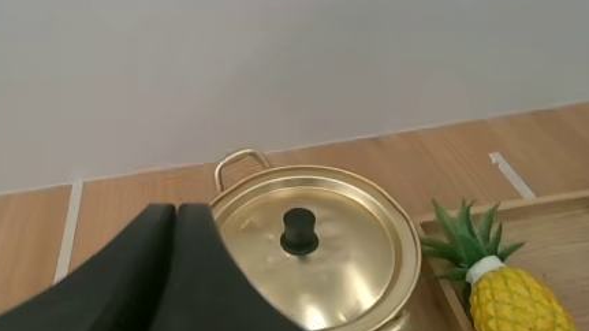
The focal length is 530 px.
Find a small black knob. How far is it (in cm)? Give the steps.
Position in the image: (301, 233)
Endpoints: (299, 208), (299, 256)
Span in the image = 256 - 208 = 48 px
Actual span: about 3.4 cm
Distance = focal length * actual span / span in the image = 530 * 3.4 / 48 = 37.5 cm
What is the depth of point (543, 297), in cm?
34.3
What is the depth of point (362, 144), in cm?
59.8
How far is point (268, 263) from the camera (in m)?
0.383
